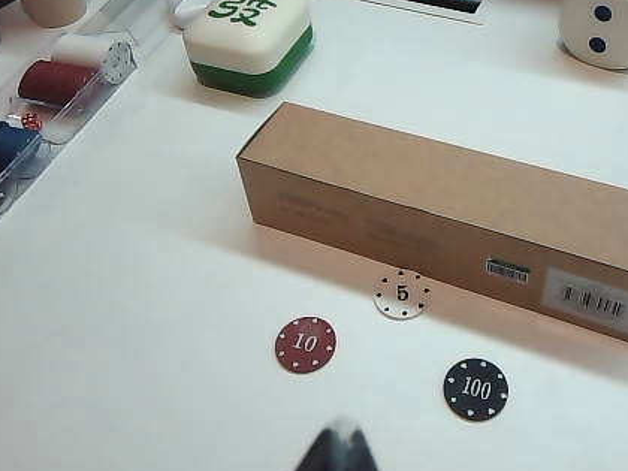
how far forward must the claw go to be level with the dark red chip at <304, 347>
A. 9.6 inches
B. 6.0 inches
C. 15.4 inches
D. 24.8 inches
A.
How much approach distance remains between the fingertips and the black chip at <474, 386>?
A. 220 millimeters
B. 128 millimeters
A.
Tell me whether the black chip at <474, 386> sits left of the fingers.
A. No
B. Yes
A.
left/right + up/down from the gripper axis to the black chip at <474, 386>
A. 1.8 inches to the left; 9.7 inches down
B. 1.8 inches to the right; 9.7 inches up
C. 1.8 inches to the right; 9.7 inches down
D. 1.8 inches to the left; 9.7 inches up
C.
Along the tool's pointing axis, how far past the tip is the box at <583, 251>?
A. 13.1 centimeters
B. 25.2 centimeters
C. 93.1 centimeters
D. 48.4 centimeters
B.
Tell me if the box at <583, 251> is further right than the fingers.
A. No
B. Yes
B.
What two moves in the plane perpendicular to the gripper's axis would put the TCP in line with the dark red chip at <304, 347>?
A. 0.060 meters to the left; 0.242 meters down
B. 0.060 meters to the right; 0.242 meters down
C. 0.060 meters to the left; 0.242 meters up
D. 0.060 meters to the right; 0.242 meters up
A.
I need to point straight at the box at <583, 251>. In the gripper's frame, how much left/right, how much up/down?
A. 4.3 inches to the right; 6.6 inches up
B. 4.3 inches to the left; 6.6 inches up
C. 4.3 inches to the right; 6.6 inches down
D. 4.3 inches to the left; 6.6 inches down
C.
